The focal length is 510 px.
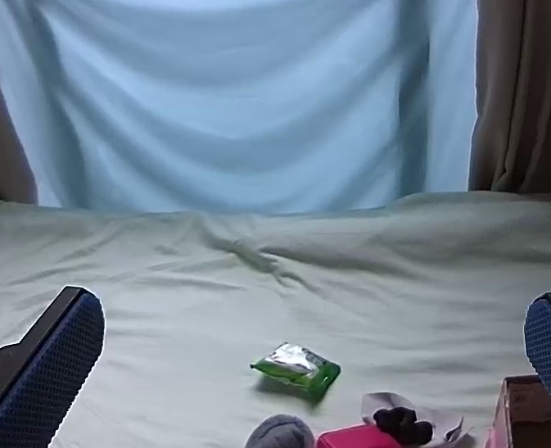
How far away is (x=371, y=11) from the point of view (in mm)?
1006

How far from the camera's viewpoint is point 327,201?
1.286m

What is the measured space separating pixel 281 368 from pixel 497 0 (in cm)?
70.6

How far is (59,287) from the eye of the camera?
92.0 centimetres

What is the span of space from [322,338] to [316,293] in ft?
0.330

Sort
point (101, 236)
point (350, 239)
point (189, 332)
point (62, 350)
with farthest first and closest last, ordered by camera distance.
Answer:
1. point (101, 236)
2. point (350, 239)
3. point (189, 332)
4. point (62, 350)

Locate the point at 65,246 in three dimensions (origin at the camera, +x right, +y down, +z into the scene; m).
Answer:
(-0.453, 0.060, 1.021)

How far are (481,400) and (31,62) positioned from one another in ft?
4.130

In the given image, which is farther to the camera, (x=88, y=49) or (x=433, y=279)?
(x=88, y=49)

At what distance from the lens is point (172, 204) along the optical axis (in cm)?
134.0

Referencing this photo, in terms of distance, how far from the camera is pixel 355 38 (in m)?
1.043

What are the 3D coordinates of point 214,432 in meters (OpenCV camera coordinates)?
(-0.086, 0.286, 0.646)

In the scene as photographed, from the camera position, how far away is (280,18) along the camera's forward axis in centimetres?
103.8

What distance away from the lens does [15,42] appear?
3.740ft

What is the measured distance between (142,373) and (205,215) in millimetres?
401

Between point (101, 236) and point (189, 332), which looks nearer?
point (189, 332)

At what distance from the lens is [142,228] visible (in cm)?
105.9

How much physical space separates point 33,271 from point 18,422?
3.249ft

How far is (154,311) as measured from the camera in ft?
2.788

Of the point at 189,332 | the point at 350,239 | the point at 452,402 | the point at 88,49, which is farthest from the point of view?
the point at 88,49

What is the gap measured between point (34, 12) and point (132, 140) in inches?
16.71

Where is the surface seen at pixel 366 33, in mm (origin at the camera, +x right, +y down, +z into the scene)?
(197, -415, 1035)

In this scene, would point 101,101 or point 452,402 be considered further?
point 101,101
